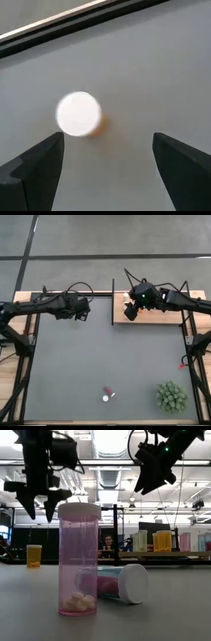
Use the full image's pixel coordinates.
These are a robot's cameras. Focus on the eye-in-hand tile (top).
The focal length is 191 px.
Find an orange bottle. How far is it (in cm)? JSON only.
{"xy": [79, 114], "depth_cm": 18.8}
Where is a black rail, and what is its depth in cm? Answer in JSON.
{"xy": [55, 26], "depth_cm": 27.3}
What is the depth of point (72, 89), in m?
0.27
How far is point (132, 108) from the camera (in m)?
0.24
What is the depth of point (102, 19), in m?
0.27
